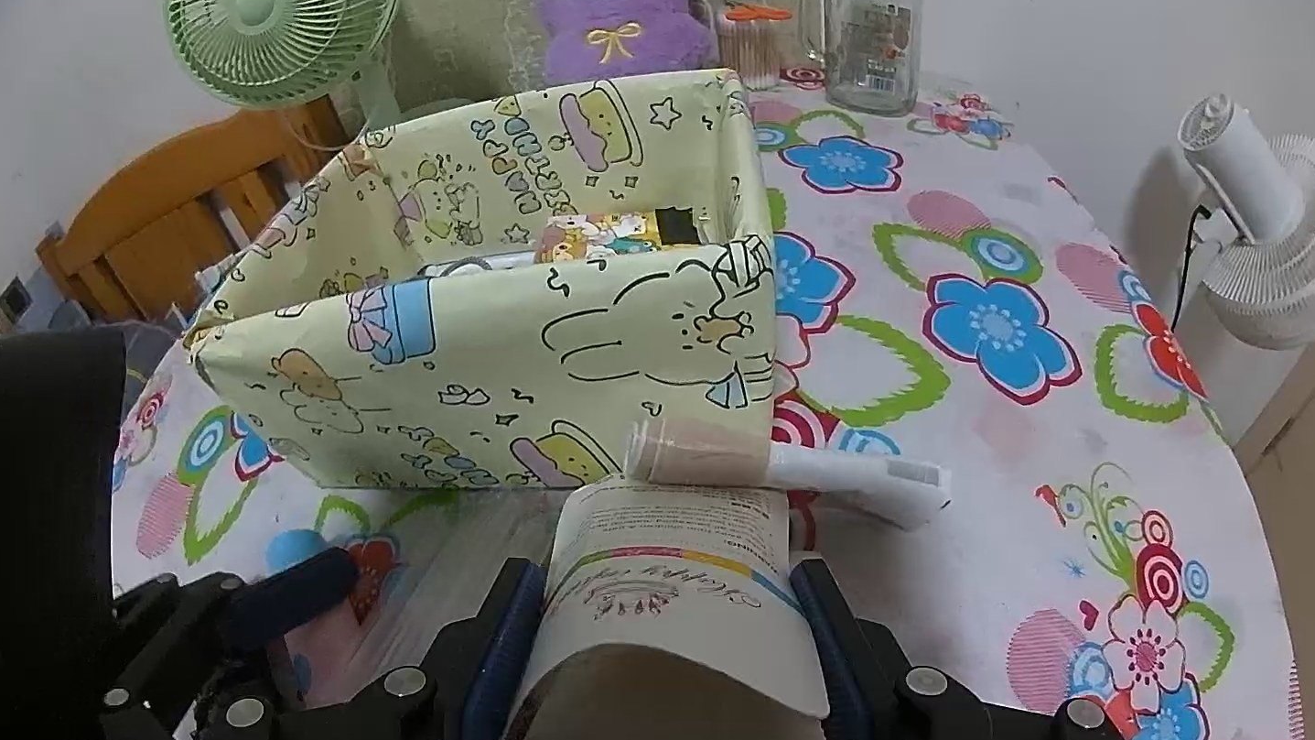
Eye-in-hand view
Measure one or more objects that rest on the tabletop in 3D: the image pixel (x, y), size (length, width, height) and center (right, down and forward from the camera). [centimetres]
- rolled white plastic packet: [901, 492]; [9.6, 1.4, 5.3]; [4.3, 3.5, 16.0] cm

